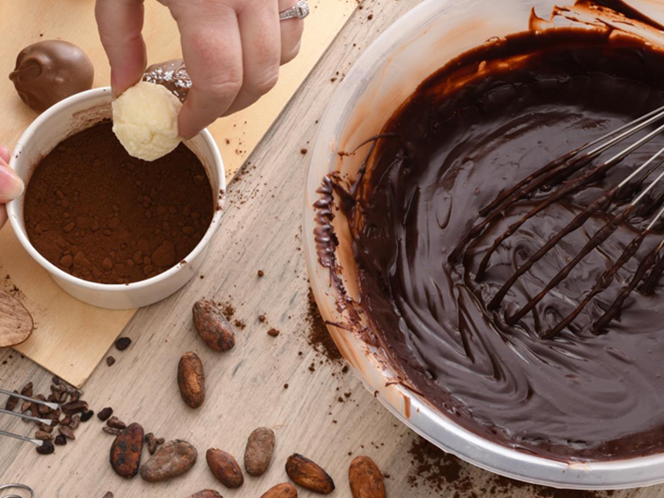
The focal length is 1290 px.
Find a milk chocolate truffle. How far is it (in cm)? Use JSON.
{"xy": [50, 73], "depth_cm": 49.9}
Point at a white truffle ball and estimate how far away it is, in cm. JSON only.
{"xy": [147, 120], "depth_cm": 45.2}
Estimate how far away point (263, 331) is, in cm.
49.9
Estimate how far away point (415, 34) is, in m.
0.469
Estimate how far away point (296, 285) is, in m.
0.503
